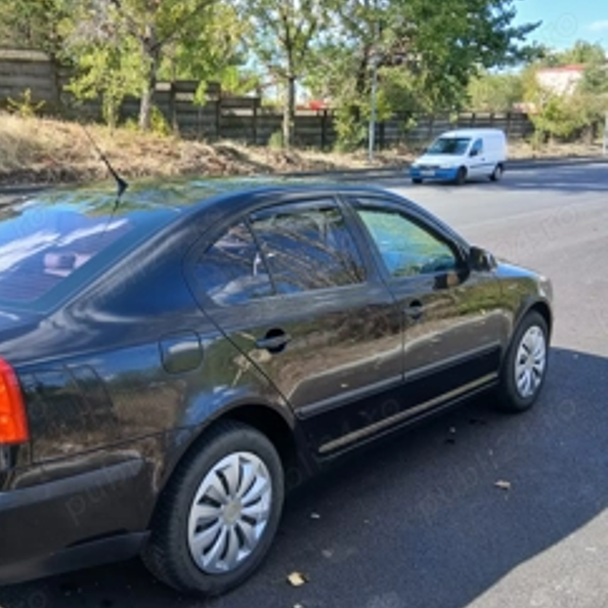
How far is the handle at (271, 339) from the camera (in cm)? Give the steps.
Edge pixels: (259, 349), (282, 329)
Physical size ≈ 11.2 cm
Apparent size = sqrt((282 - 259)^2 + (349 - 329)^2) = 30 px
Focal length ≈ 750 px
Depth = focal length * physical size / apparent size = 750 * 11.2 / 30 = 280.0 cm
